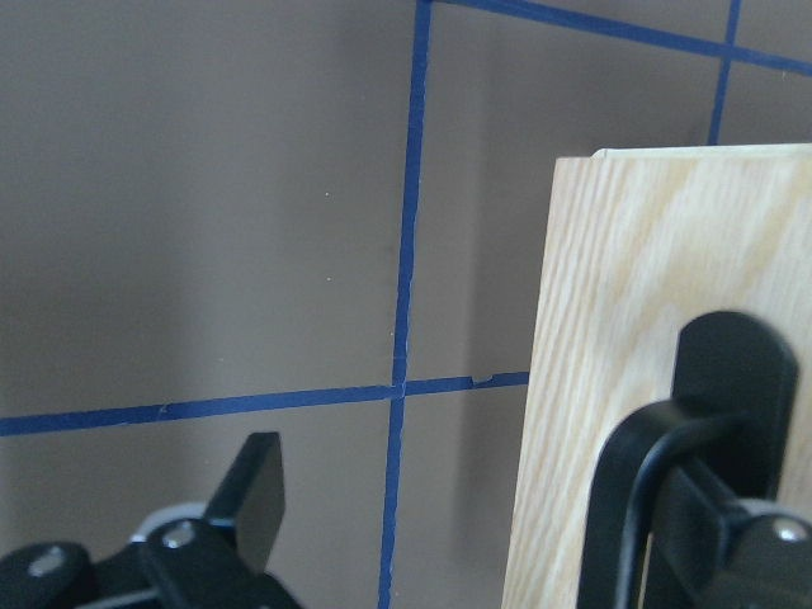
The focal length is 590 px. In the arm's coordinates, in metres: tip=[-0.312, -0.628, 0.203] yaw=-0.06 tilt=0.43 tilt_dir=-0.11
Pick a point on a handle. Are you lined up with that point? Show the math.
Handle: pixel (640, 496)
Going straight down, the gripper lands at: (297, 298)
Offset right in the picture: about 0.025 m
Offset up in the picture: about 0.001 m
Picture right, in the arm's axes = (cos(yaw), sin(yaw)) = (cos(-0.06), sin(-0.06)) = (0.998, -0.060)
Picture up, in the arm's axes = (-sin(yaw), cos(yaw)) = (0.060, 0.998)
Move = offset right * picture right + offset up * picture up = 0.025 * (0.998, -0.060) + 0.001 * (0.060, 0.998) = (0.025, -0.001) m
New position = tip + move = (-0.312, -0.628) + (0.025, -0.001) = (-0.287, -0.629) m
Length of the move = sqrt(0.025^2 + (-0.001)^2) = 0.025 m
Lined up (within 0.02 m)? 0.025 >= 0.02, so no
